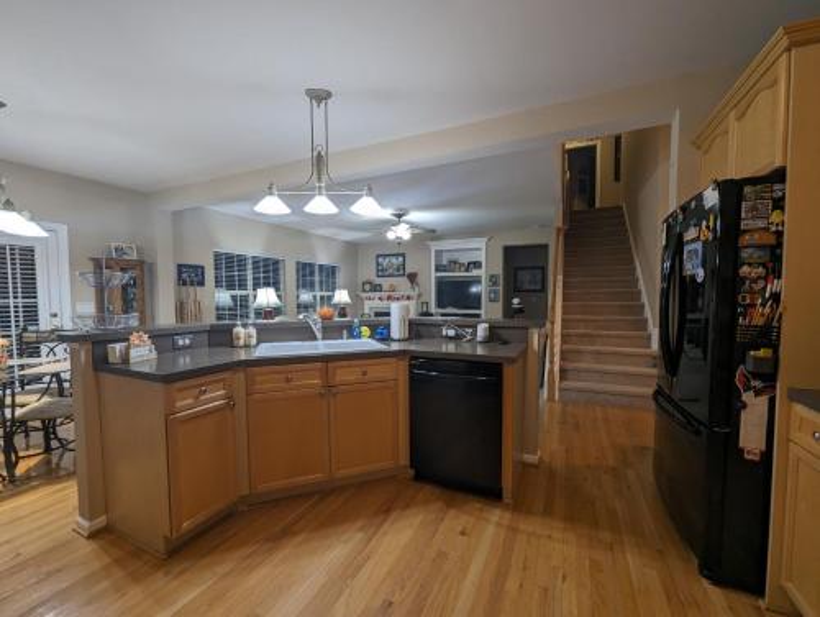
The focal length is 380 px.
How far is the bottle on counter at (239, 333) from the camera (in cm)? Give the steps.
Endpoints: (238, 322), (238, 347)
Actual size ≈ 16.6 cm
Apparent size = 347 − 322 = 25 px
Distance = focal length × actual size / apparent size = 380 × 16.6 / 25 = 252.3 cm
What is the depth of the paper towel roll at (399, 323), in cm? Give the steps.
Endpoints: (400, 301), (399, 340)
Actual size ≈ 29.5 cm
Apparent size = √((400 − 399)² + (340 − 301)²) = 39 px
Distance = focal length × actual size / apparent size = 380 × 29.5 / 39 = 287.4 cm
